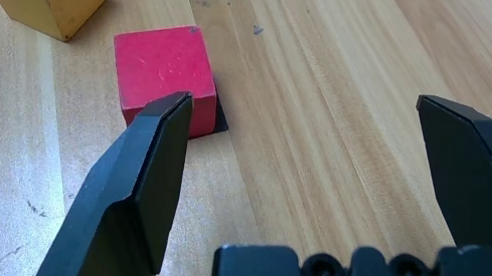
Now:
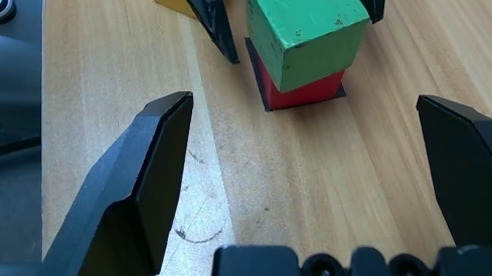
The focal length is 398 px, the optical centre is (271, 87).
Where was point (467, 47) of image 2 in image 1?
[366, 75]
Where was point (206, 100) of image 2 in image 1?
[59, 138]
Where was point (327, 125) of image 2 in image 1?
[203, 166]
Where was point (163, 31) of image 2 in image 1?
[15, 53]
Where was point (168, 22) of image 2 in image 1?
[23, 42]
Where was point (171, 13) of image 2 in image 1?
[29, 31]
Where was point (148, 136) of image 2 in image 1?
on the gripper
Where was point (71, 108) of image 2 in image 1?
out of view
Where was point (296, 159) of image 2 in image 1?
hidden
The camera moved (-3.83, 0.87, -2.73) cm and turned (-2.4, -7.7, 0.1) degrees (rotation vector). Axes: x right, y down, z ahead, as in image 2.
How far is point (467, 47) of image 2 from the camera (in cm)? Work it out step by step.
Same point in image 1: (366, 75)
Lens distortion: small
Without the rotation = (366, 75) rotated by (2.4, 7.7, -0.1) degrees = (425, 57)
Disparity in x = 425 - 467 = -42 px
Pixels from centre = 425 - 271 = 154 px
Depth = (focal length × move right - pixels from centre × move ahead) / disparity = (398 × (-3.83) - 154 × (-2.73)) / (-42) = (-1524.34 - (-420.42)) / (-42) = -1103.92 / (-42) = 26.3 cm
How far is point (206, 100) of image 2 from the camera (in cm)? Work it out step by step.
Same point in image 1: (59, 138)
Lens distortion: small
Without the rotation = (59, 138) rotated by (2.4, 7.7, -0.1) degrees = (124, 119)
Disparity in x = 124 - 206 = -82 px
Pixels from centre = 124 - 271 = -147 px
Depth = (focal length × move right - pixels from centre × move ahead) / disparity = (398 × (-3.83) - (-147) × (-2.73)) / (-82) = (-1524.34 - 401.31) / (-82) = -1925.65 / (-82) = 23.5 cm
